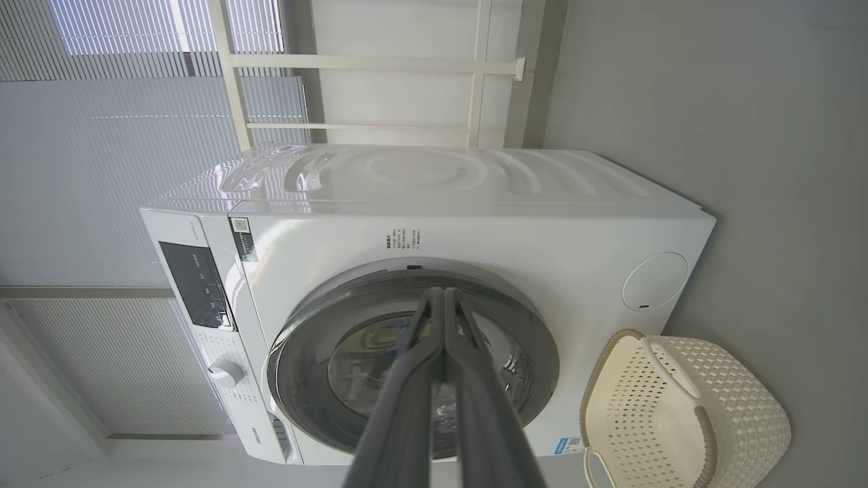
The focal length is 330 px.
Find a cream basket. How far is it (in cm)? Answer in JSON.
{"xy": [678, 414], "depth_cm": 55.6}
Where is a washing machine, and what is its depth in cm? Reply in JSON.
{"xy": [475, 217], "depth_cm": 42.7}
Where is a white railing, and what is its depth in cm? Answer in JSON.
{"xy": [373, 64], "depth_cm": 105.3}
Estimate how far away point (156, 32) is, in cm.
100.7
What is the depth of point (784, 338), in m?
0.376
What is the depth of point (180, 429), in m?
1.892
